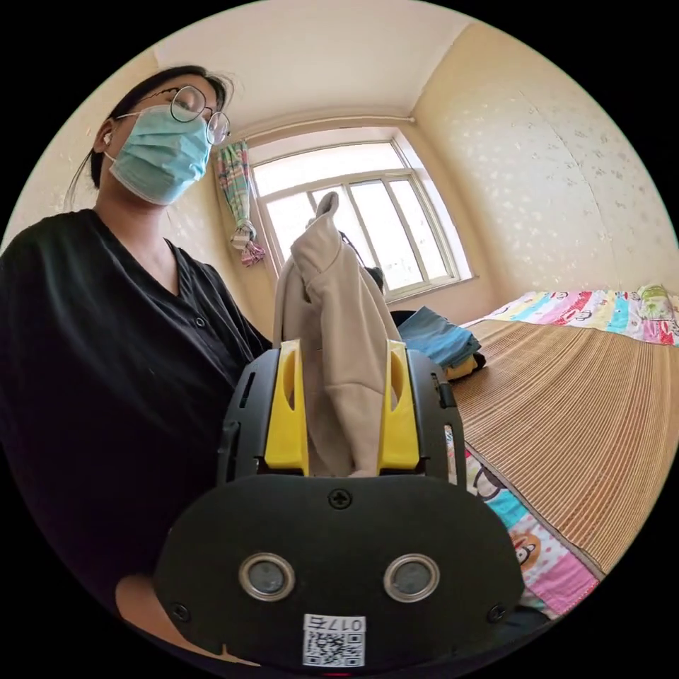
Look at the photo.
Is the point at (221, 204) at a shallower depth than the point at (402, 320)?
A: Yes
B: No
B
I'd like to know which is nearer the camera: the point at (486, 397) or the point at (391, 274).
A: the point at (391, 274)
B: the point at (486, 397)
B
Estimate how far from the lens the point at (257, 300) is.
A: 0.8 meters
B: 1.5 meters
B
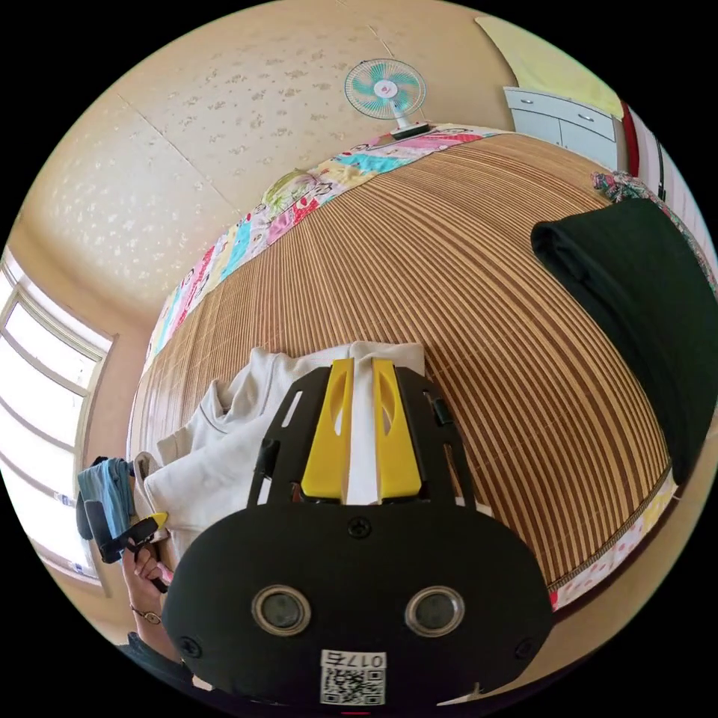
Is the point at (452, 317) at a shallower depth than the point at (185, 343)?
A: Yes
B: No
A
I'd like to know which is nearer the camera: the point at (183, 362) or the point at (530, 369).
A: the point at (183, 362)
B: the point at (530, 369)
B
Estimate how far from the lens the point at (191, 289) is.
A: 0.8 meters
B: 0.6 meters
A
